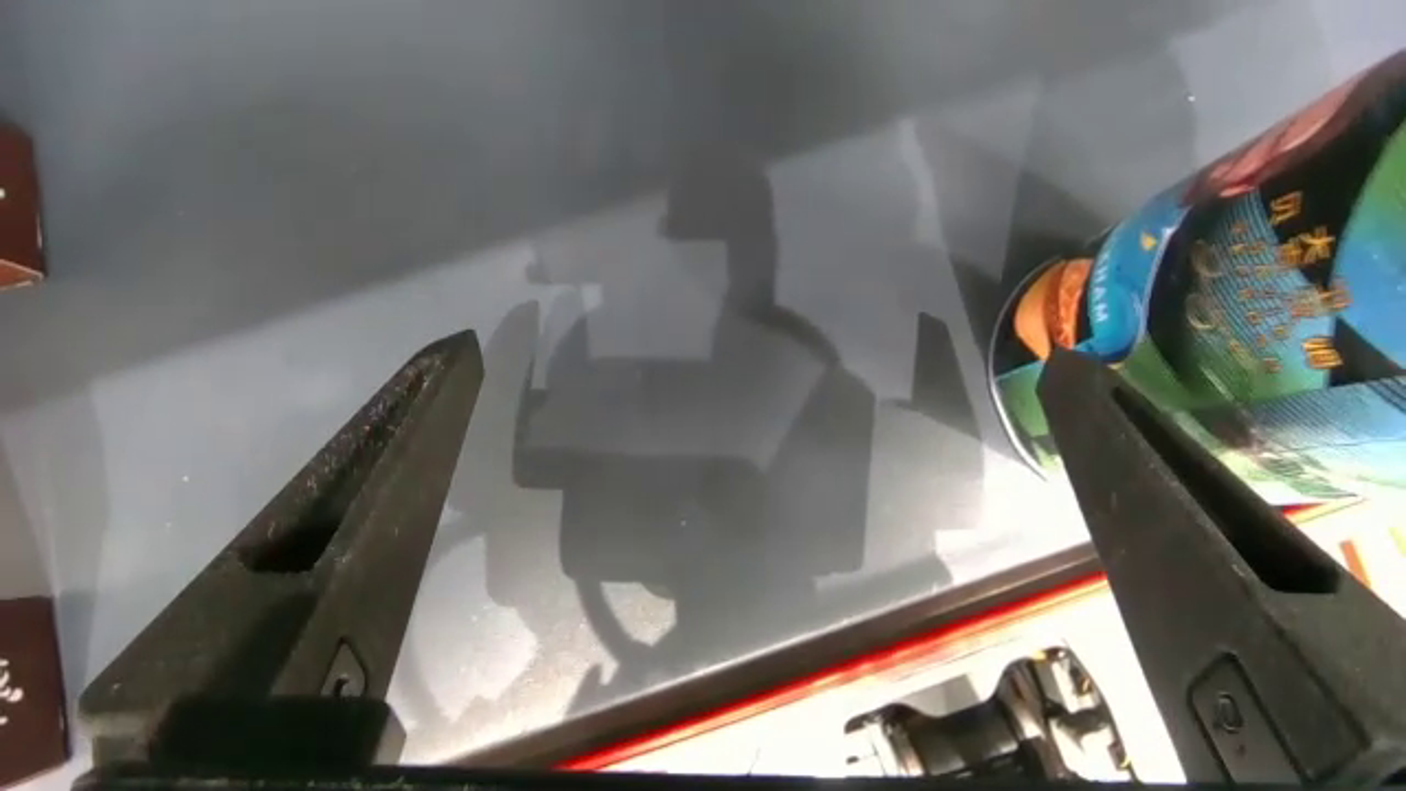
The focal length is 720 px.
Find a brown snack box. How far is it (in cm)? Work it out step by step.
Location: (23, 238)
Edge pixels: (23, 132), (23, 284)
Size in pixels = 284 − 132 = 152 px
Actual size ≈ 4.2 cm
Distance from the camera = focal length × actual size ÷ size in pixels = 720 × 4.2 ÷ 152 = 19.9 cm
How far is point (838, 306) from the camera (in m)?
0.185
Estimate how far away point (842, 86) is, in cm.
19.0
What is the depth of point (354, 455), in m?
0.095
